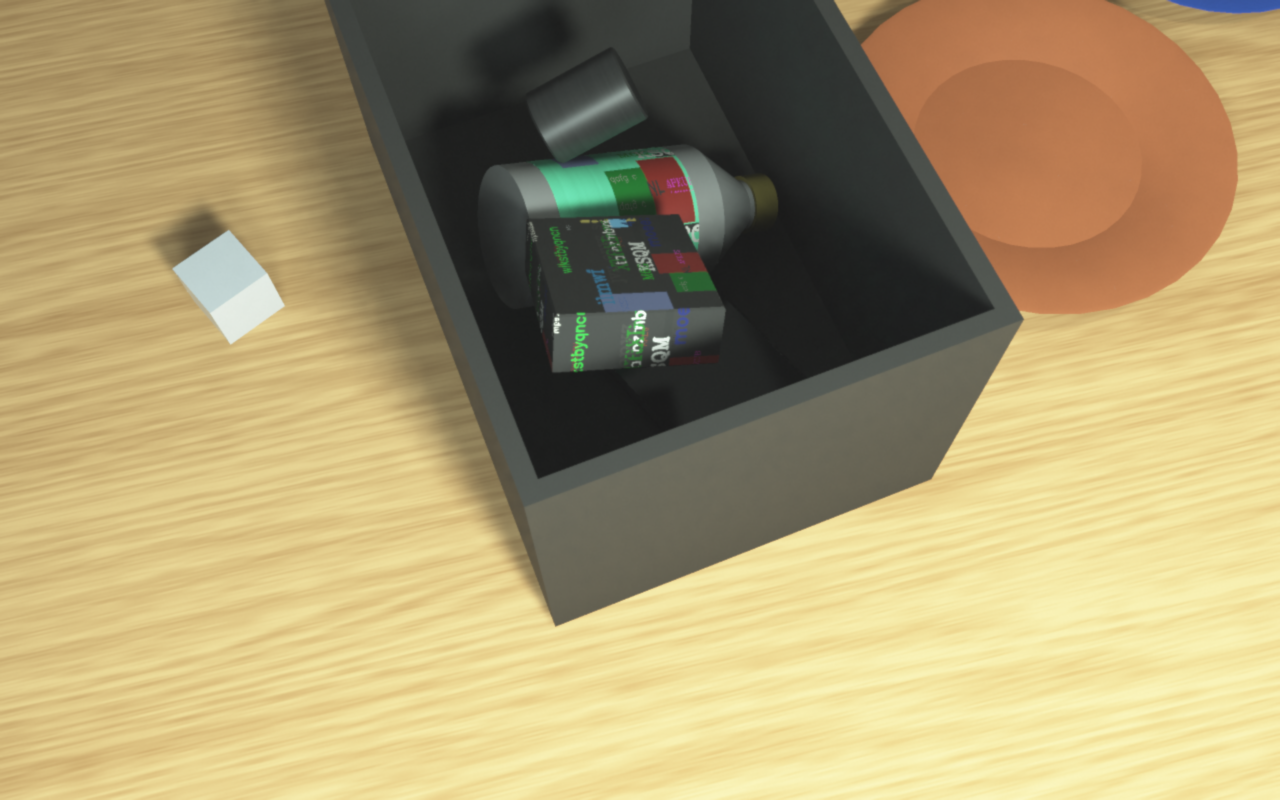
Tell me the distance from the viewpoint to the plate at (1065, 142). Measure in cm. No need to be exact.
71
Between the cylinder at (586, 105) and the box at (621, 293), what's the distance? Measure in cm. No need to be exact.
11
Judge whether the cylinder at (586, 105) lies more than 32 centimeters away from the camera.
yes
